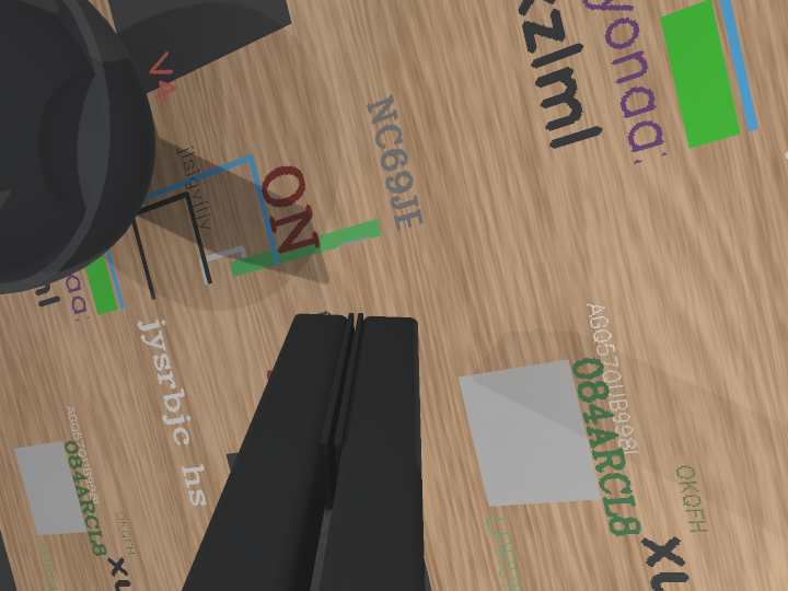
The side offset from the fingertips to the surface at (464, 361) works out to 1.1 inches right.
Using the gripper's own axes, the move from the fingertips to the bowl near (67, 140) is 4.2 inches left, 1.2 inches up and 2.9 inches forward.
The gripper's vertical error to the surface at (220, 6), expressed in its own frame, is 2.8 inches up.
The left/right displacement of the surface at (220, 6) relative to the tool tip is 1.8 inches left.
Aligning the fingers with the surface at (464, 361), as seen in the wrist camera, takes a vertical move of 0.6 inches down.
